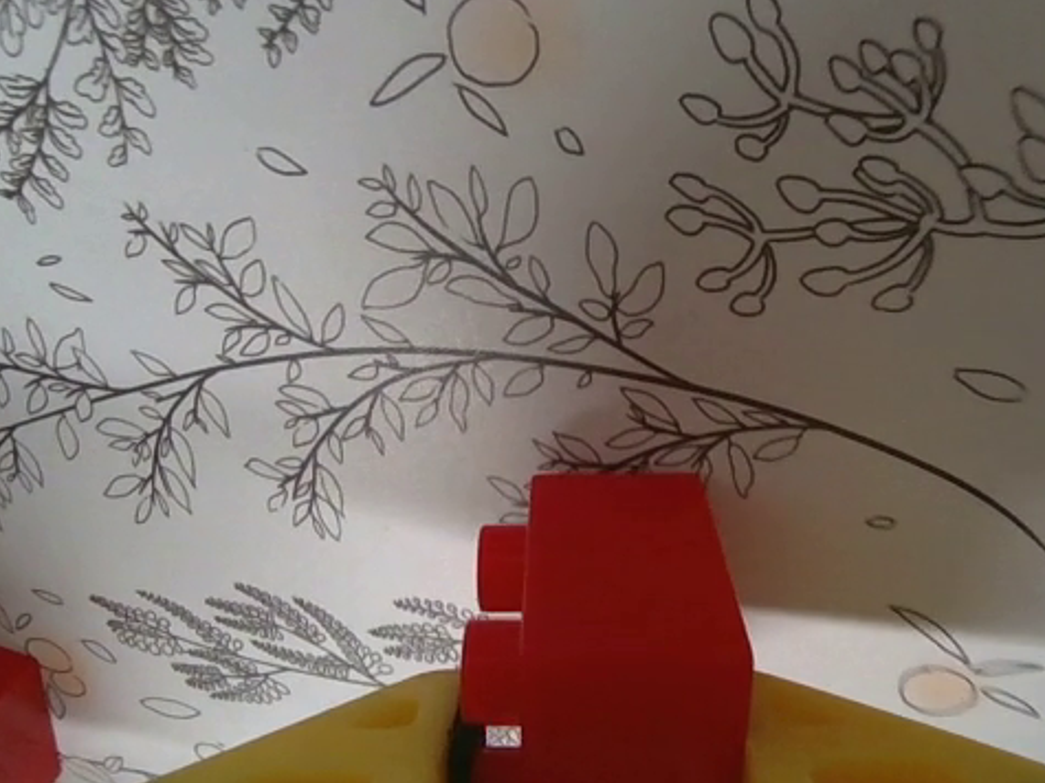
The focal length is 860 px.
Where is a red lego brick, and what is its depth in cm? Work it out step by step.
Location: (623, 667)
Edge pixels: (460, 692), (749, 692)
Size in pixels = 749 − 460 = 289 px
Physical size ≈ 2.6 cm
Distance = focal length × physical size ÷ size in pixels = 860 × 2.6 ÷ 289 = 7.7 cm
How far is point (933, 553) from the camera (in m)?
0.095
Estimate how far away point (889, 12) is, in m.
0.072
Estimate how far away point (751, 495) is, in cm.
9.8
